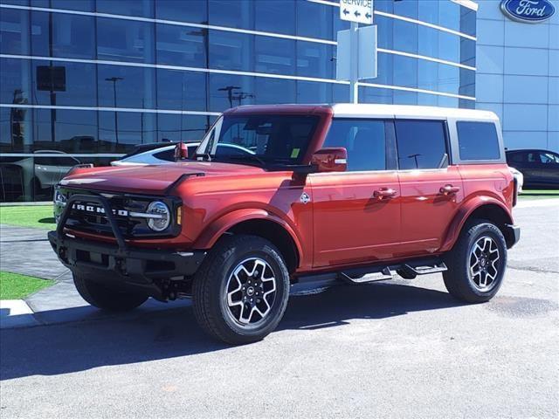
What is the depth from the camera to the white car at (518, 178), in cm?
755.1
